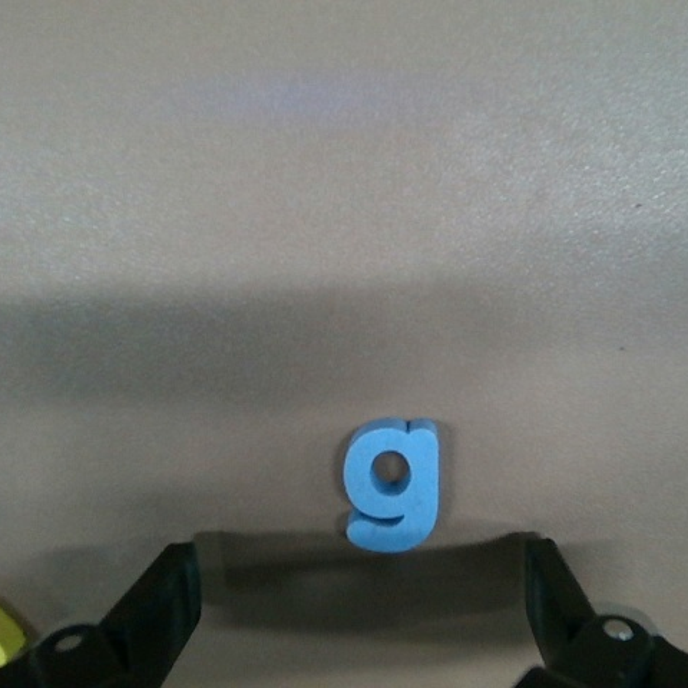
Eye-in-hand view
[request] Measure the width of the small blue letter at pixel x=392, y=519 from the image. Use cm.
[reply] ~2.3 cm
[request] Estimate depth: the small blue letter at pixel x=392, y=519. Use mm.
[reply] ~142 mm
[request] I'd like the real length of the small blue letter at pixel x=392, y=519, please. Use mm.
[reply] ~34 mm
